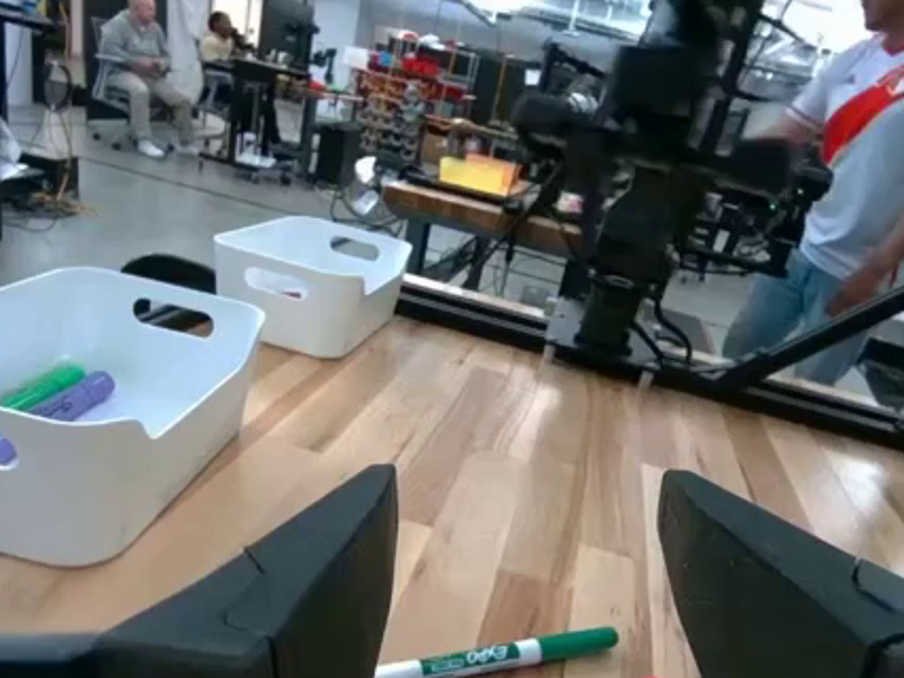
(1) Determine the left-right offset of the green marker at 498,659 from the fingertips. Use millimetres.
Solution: left by 3 mm
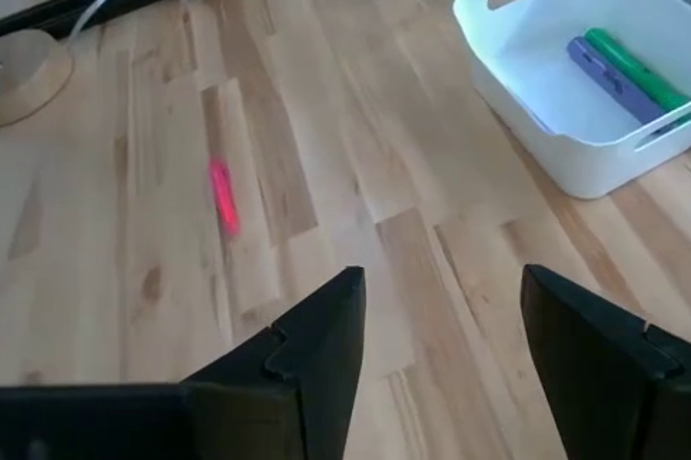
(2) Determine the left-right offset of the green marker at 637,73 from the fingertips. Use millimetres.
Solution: right by 181 mm
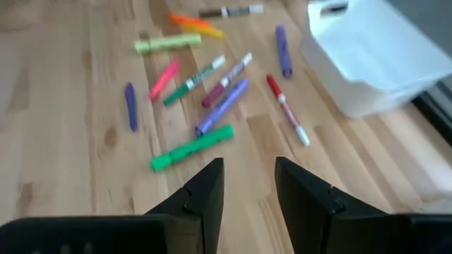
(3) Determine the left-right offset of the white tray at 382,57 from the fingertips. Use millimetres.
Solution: right by 255 mm
